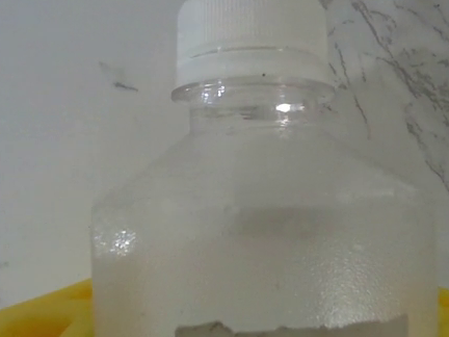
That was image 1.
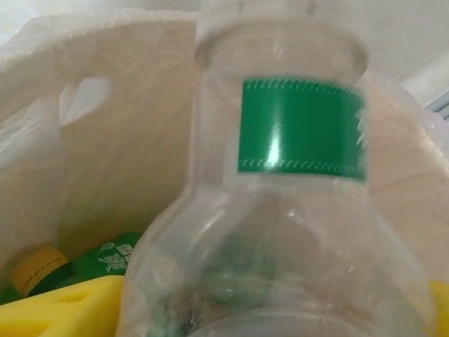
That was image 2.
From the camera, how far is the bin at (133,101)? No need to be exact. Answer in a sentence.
It's about 19 centimetres away.
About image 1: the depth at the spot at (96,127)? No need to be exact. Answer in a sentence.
I'd estimate 12 centimetres.
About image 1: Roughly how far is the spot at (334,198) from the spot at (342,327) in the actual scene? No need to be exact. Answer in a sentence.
The distance is about 2 centimetres.
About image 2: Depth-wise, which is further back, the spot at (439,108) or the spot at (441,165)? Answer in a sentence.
It would be the spot at (439,108).
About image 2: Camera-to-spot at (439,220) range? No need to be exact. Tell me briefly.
Around 22 centimetres.
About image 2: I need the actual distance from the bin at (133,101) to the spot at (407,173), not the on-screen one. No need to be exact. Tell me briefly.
Straight line: 15 centimetres.
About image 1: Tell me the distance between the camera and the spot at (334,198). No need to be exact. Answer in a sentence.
The camera is 6 centimetres from the spot at (334,198).
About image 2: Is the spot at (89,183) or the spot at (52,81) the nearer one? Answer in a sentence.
The spot at (52,81) is closest.
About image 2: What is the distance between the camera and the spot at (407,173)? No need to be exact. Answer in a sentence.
The camera is 22 centimetres from the spot at (407,173).
